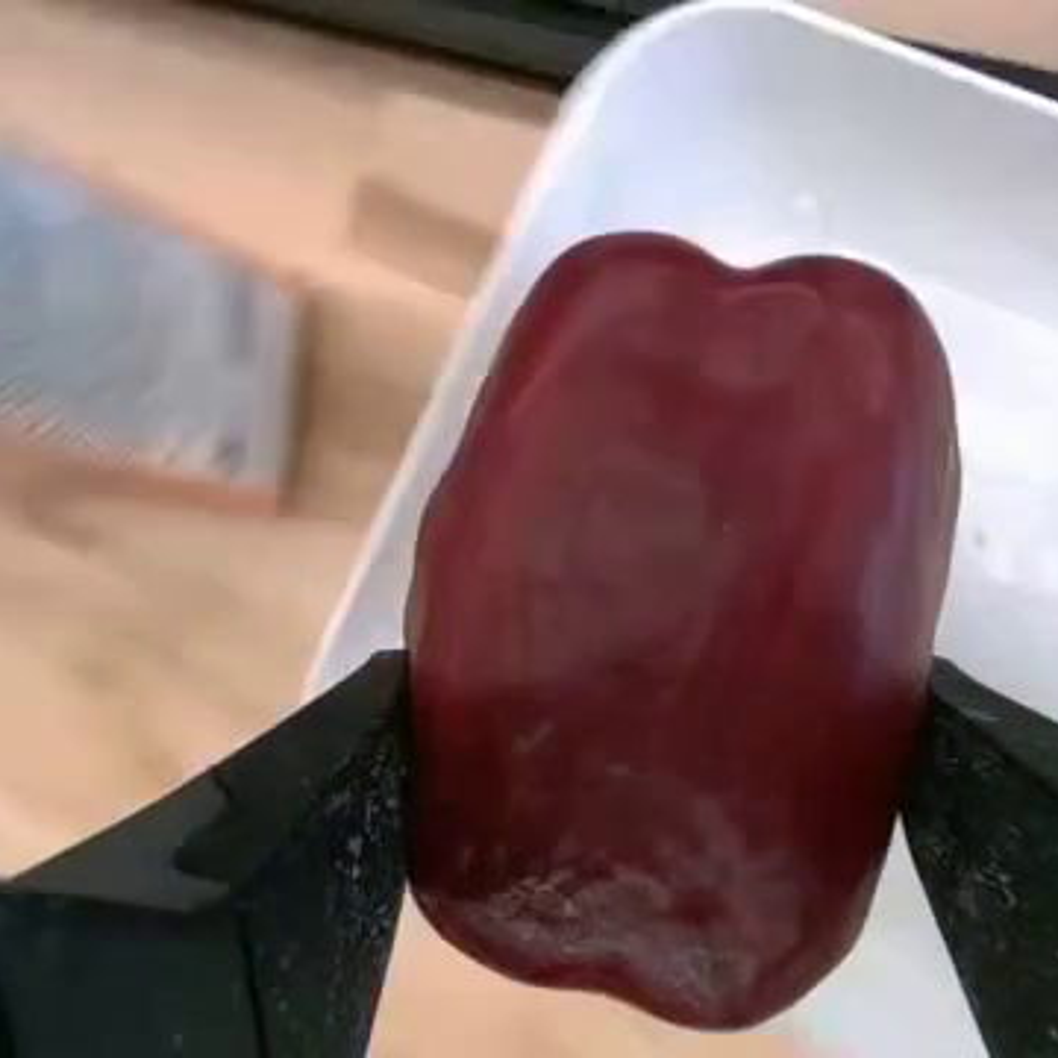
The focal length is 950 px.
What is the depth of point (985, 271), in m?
0.183
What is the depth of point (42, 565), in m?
0.281
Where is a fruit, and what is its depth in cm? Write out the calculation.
Location: (692, 518)
Edges: (610, 991), (731, 269)
Size in the image = √((731 - 610)² + (991 - 269)²) = 732 px
Physical size ≈ 7.2 cm
Distance from the camera = focal length × physical size / size in the image = 950 × 7.2 / 732 = 9.3 cm
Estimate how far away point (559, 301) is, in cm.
9.4
